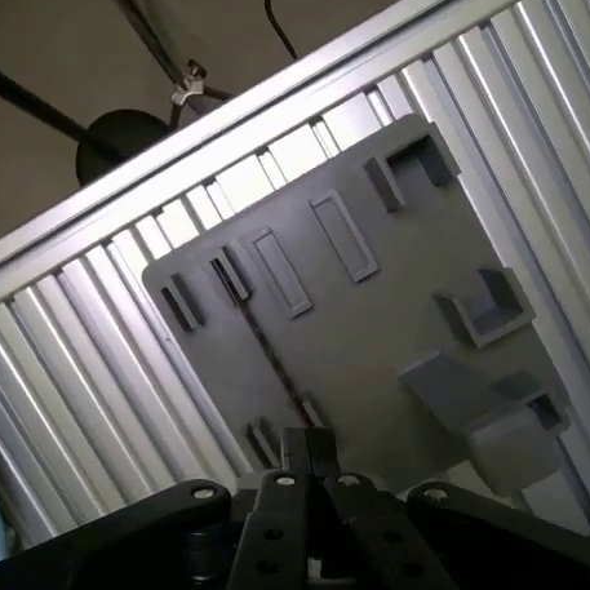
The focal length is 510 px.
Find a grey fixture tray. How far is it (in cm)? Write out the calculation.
Location: (338, 266)
Edges: (280, 189), (442, 470)
Span in the image = √((442 - 280)² + (470 - 189)²) = 324 px
True span ≈ 21.6 cm
Distance from the camera = focal length · true span / span in the image = 510 · 21.6 / 324 = 34.0 cm
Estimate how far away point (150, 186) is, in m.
0.336
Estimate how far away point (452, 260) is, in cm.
32.6
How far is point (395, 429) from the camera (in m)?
0.340
